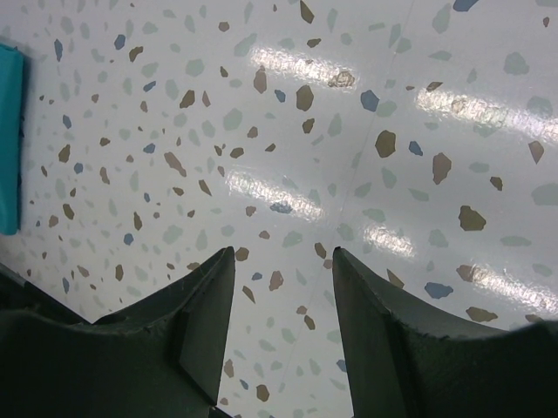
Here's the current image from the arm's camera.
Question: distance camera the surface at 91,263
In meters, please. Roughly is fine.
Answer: 0.40

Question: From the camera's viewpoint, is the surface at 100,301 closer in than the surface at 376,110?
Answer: no

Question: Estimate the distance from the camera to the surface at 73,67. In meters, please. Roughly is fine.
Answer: 0.35

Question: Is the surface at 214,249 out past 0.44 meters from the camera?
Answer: no

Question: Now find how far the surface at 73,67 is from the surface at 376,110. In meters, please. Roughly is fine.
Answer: 0.31

